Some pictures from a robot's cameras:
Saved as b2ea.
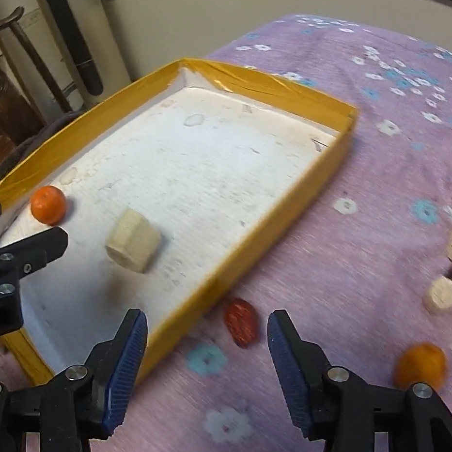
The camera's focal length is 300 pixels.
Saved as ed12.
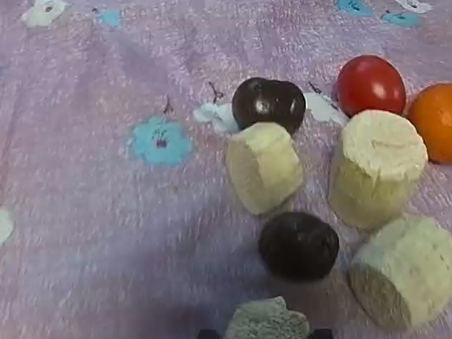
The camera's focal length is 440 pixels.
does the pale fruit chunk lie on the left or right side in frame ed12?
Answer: right
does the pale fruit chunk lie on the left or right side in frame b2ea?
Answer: left
